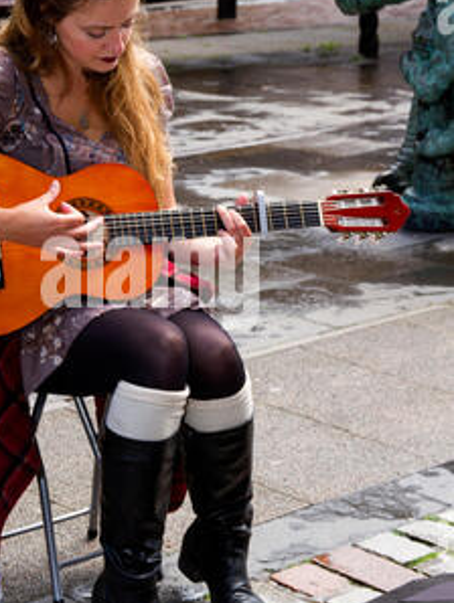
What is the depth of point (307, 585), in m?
3.896
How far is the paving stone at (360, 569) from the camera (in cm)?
395.7
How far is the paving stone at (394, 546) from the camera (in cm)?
407.0
